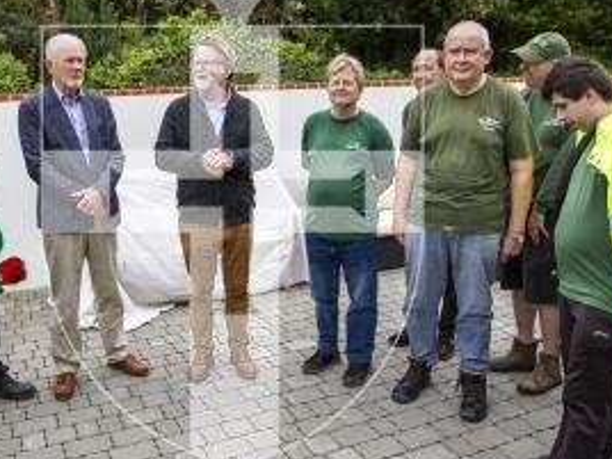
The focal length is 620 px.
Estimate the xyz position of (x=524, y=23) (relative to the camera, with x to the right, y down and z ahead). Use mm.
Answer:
(4066, -3926, 12341)

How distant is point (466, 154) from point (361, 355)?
4.51 feet

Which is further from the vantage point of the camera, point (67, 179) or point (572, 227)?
point (67, 179)

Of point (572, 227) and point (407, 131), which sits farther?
point (407, 131)

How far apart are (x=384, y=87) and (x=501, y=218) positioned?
1.12 m

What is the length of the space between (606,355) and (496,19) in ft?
18.5

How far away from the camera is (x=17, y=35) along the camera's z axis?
5846 mm

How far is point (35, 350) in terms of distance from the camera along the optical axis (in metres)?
4.27

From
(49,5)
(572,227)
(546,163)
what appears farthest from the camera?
(49,5)

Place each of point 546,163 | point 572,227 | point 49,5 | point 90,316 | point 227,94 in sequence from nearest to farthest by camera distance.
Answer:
1. point 572,227
2. point 227,94
3. point 546,163
4. point 90,316
5. point 49,5

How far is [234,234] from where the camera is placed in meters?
3.59

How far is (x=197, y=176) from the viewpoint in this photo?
338 cm

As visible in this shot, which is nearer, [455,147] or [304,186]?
[455,147]

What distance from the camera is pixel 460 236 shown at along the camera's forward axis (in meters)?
3.52

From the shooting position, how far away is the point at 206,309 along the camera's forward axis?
3767mm

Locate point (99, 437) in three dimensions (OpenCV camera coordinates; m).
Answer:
(-1.11, 1.10, 3.25)

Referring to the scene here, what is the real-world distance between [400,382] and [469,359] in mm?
425

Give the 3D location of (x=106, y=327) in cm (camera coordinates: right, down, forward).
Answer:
(-128, 62, 388)

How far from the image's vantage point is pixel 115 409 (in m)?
3.51

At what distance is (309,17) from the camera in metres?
3.05

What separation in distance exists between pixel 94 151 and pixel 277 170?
1.25 meters

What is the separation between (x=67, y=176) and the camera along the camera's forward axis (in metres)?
3.31

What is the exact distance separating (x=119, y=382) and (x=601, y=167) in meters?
2.89
